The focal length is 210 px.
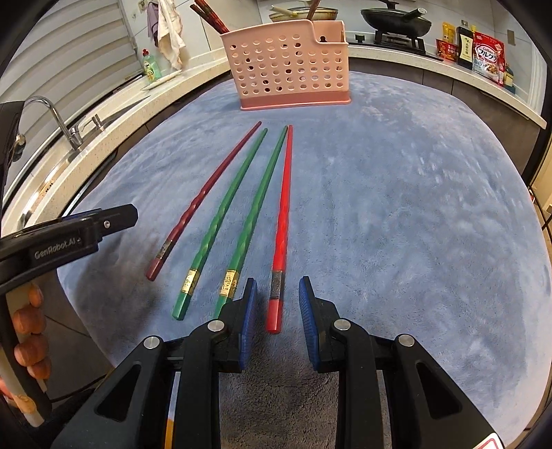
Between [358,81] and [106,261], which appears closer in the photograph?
[106,261]

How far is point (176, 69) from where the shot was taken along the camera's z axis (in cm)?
71.1

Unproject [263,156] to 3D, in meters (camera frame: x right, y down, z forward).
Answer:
(-0.015, -0.082, 0.224)

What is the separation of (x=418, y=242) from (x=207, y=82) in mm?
706

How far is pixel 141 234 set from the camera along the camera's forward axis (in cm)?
18.9

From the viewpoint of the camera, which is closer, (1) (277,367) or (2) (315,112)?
(1) (277,367)

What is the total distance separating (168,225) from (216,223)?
0.187ft

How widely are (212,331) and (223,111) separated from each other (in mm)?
372

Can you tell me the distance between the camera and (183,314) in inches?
5.26

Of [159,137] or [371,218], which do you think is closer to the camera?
[371,218]

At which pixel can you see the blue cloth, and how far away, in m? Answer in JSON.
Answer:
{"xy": [397, 225], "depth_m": 0.148}

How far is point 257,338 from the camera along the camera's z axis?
4.70 inches

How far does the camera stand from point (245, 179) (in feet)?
0.676

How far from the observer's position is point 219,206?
19.0cm

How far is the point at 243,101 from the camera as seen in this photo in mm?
309

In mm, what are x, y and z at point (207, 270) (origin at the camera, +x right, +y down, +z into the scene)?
(-53, 29, 154)

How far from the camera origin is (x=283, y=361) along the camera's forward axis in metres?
0.109

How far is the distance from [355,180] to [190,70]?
92.5 centimetres

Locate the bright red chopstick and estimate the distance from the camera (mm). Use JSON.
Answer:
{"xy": [285, 207], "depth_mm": 172}
